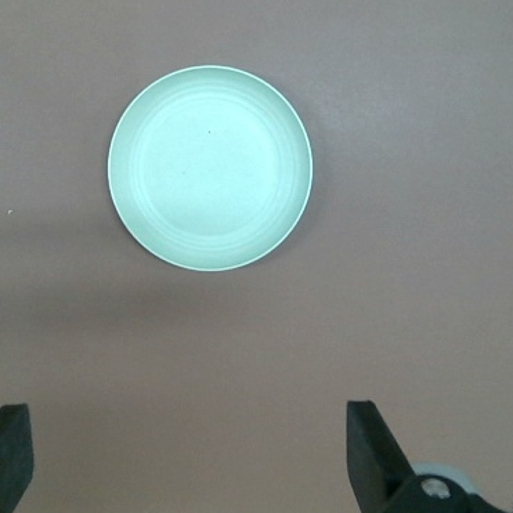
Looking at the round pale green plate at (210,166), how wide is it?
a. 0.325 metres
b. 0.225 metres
b.
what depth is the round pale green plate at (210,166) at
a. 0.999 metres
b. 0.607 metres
b.
